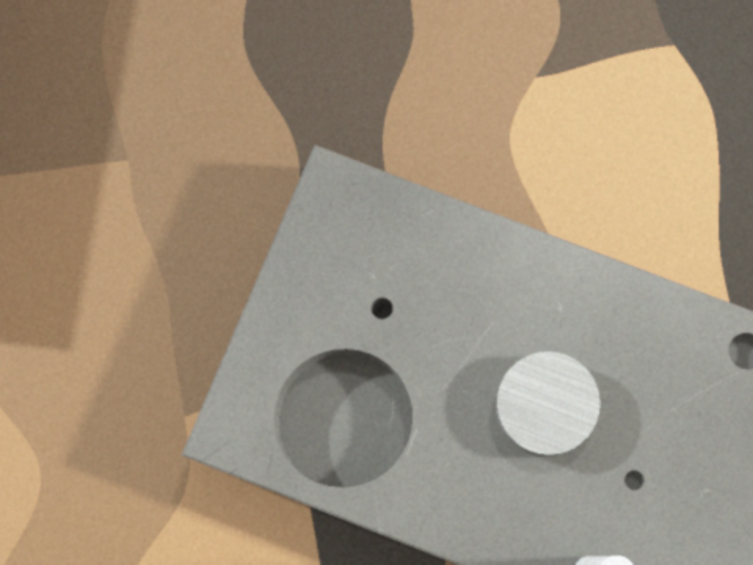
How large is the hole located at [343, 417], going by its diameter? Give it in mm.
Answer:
31 millimeters
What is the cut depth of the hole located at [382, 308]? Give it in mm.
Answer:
9 millimeters
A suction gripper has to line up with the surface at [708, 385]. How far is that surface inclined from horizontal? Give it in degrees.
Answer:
0°
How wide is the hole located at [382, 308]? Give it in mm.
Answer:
5 millimeters
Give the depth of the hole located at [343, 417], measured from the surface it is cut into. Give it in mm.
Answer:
9 millimeters
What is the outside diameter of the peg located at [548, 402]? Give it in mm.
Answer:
23 millimeters
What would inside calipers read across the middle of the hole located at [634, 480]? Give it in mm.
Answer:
5 millimeters
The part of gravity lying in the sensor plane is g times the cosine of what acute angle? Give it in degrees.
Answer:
78°
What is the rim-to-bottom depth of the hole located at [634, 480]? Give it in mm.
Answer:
3 millimeters
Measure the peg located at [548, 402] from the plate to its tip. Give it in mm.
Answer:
8 millimeters
